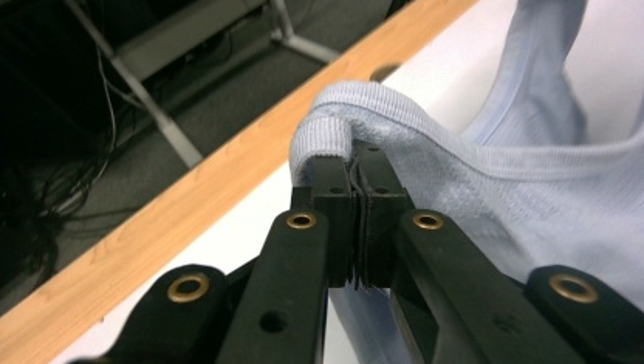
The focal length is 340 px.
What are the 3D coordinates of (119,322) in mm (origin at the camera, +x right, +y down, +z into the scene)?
(-149, 104, 247)

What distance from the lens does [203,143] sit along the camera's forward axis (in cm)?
143.2

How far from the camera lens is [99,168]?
4.886 ft

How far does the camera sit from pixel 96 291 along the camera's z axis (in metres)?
0.292

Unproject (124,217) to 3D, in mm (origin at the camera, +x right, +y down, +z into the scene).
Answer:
(-757, 137, 1283)

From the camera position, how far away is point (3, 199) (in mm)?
1258

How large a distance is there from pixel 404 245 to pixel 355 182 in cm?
2.7

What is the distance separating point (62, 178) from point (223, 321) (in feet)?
6.178

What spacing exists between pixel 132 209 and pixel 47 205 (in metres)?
0.462

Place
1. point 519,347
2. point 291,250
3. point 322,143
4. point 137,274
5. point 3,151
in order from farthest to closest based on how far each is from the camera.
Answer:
point 3,151 > point 137,274 > point 322,143 > point 291,250 > point 519,347

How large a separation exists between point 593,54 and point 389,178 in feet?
1.074

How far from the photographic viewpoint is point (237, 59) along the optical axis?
5.916 feet

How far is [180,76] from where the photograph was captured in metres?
1.839

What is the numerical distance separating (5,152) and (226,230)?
161.0 cm

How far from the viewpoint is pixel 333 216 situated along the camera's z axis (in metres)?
0.083

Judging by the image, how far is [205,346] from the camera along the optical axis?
0.174 ft

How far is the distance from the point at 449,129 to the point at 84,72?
1.483 m

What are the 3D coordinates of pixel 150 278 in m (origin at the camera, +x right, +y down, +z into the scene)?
(-0.147, 0.083, 0.287)

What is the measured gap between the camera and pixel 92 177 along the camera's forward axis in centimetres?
147.9

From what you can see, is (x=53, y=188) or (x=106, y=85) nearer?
(x=106, y=85)

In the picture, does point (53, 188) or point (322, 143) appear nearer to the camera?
point (322, 143)

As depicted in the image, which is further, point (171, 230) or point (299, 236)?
point (171, 230)

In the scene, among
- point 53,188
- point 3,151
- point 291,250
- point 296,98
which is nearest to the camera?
point 291,250
